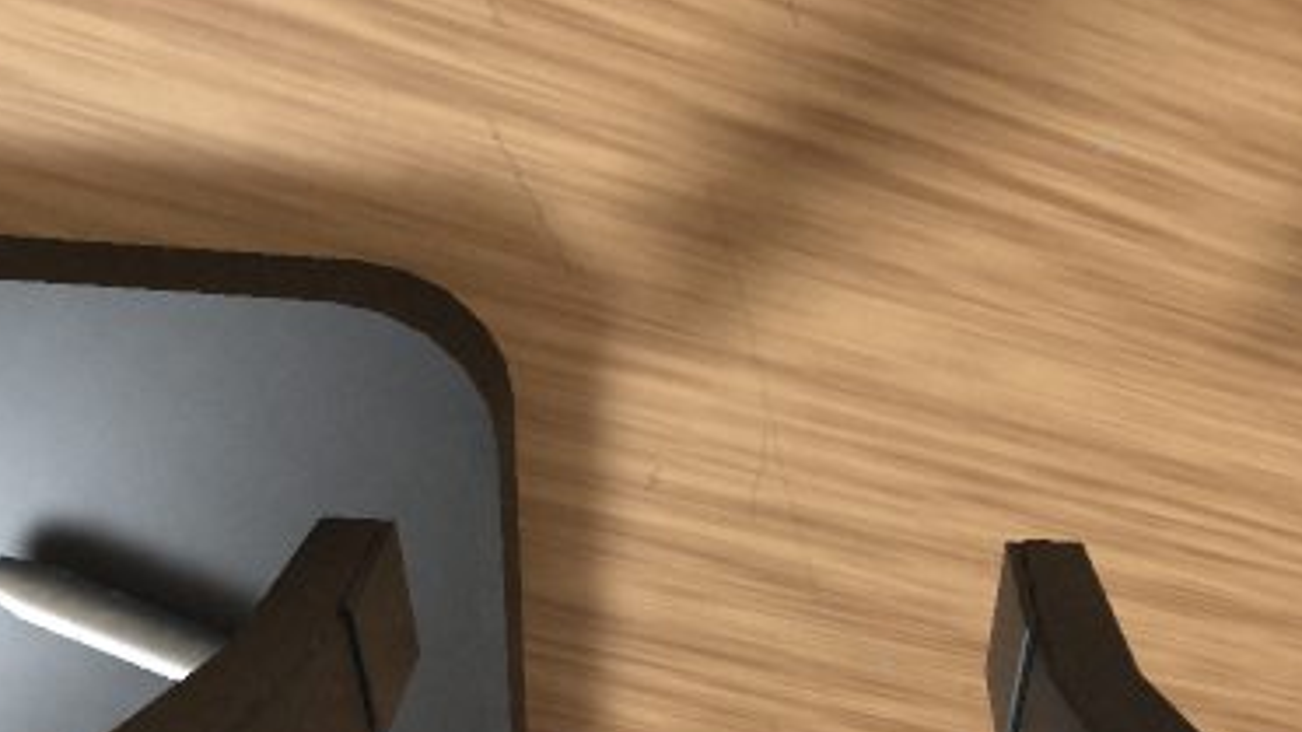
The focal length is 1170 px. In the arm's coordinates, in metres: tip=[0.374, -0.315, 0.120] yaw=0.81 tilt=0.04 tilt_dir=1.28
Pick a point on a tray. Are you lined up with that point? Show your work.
Tray: at (96, 474)
Spot straight below the gripper: (710, 457)
Gap right in the image ~ -0.092 m
Gap up in the image ~ -0.002 m
Image right, in the arm's axes = (cos(yaw), sin(yaw)) = (cos(0.81), sin(0.81)) = (0.689, 0.724)
Image up, in the arm's axes = (-sin(yaw), cos(yaw)) = (-0.724, 0.689)
Move = gap right * image right + gap up * image up = -0.092 * (0.689, 0.724) + (-0.002) * (-0.724, 0.689) = (-0.062, -0.068) m
Goal = tip + move = (0.374, -0.315) + (-0.062, -0.068) = (0.312, -0.383) m
Length of the move = sqrt((-0.062)**2 + (-0.068)**2) = 0.092 m
Lined up (within 0.02 m)? 0.092 >= 0.02, so no
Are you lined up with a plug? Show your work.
Plug: at (99, 618)
Spot straight below the gripper: (710, 457)
Gap right in the image ~ -0.093 m
Gap up in the image ~ -0.024 m
Image right, in the arm's axes = (cos(yaw), sin(yaw)) = (cos(0.81), sin(0.81)) = (0.689, 0.724)
Image up, in the arm's axes = (-sin(yaw), cos(yaw)) = (-0.724, 0.689)
Move = gap right * image right + gap up * image up = -0.093 * (0.689, 0.724) + (-0.024) * (-0.724, 0.689) = (-0.047, -0.084) m
Goal = tip + move = (0.374, -0.315) + (-0.047, -0.084) = (0.327, -0.399) m
Length of the move = sqrt((-0.047)**2 + (-0.084)**2) = 0.096 m
Lined up (within 0.02 m)? 0.096 >= 0.02, so no
